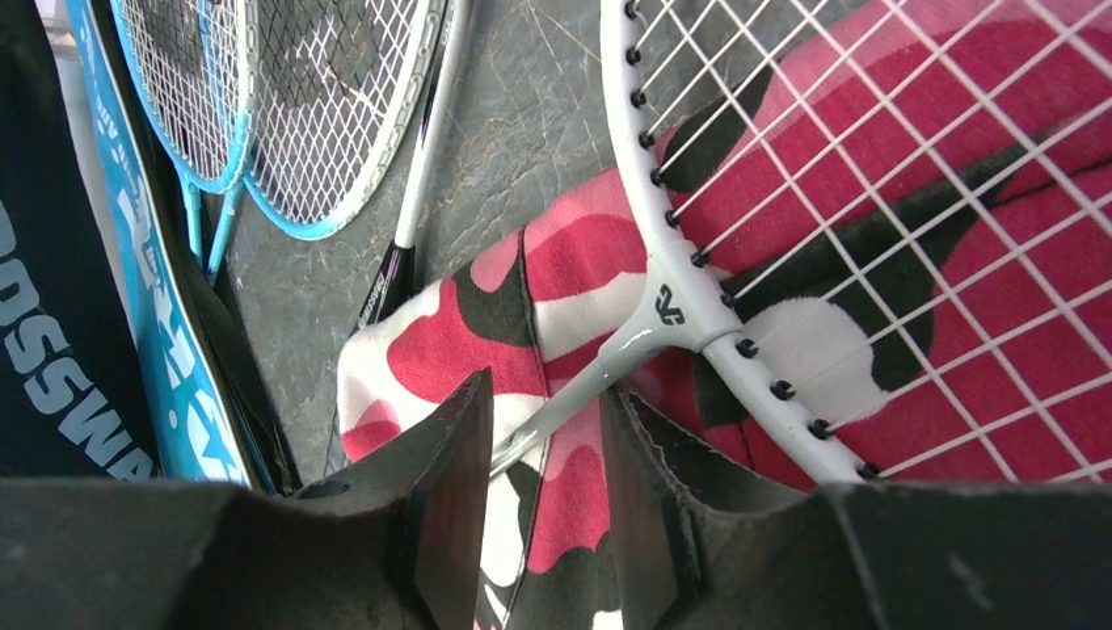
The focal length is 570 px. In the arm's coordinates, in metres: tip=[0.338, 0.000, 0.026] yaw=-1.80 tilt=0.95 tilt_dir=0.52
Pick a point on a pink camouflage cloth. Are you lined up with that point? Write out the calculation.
Pink camouflage cloth: pixel (519, 315)
Spot straight below the gripper: (547, 380)
Error right in the picture ≈ -0.009 m
Error up in the picture ≈ 0.016 m
Picture right, in the arm's axes = (cos(yaw), sin(yaw)) = (cos(-1.80), sin(-1.80)) = (-0.227, -0.974)
Picture up, in the arm's axes = (-sin(yaw), cos(yaw)) = (0.974, -0.227)
Move = error right × picture right + error up × picture up = -0.009 × (-0.227, -0.974) + 0.016 × (0.974, -0.227) = (0.018, 0.005) m
Goal = tip + move = (0.338, 0.000) + (0.018, 0.005) = (0.356, 0.005) m
Length of the move = √(0.018² + 0.005²) = 0.019 m
Lined up (within 0.02 m)? 0.019 < 0.02, so yes
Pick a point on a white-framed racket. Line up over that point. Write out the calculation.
White-framed racket: pixel (669, 38)
Spot straight below the gripper: (547, 380)
Error right in the picture ≈ 0.021 m
Error up in the picture ≈ 0.083 m
Picture right, in the arm's axes = (cos(yaw), sin(yaw)) = (cos(-1.80), sin(-1.80)) = (-0.227, -0.974)
Picture up, in the arm's axes = (-sin(yaw), cos(yaw)) = (0.974, -0.227)
Move = error right × picture right + error up × picture up = 0.021 × (-0.227, -0.974) + 0.083 × (0.974, -0.227) = (0.076, -0.039) m
Goal = tip + move = (0.338, 0.000) + (0.076, -0.039) = (0.414, -0.039) m
Length of the move = √(0.076² + (-0.039)²) = 0.085 m
Lined up before moving (within 0.02 m)? 0.085 ≥ 0.02, so no
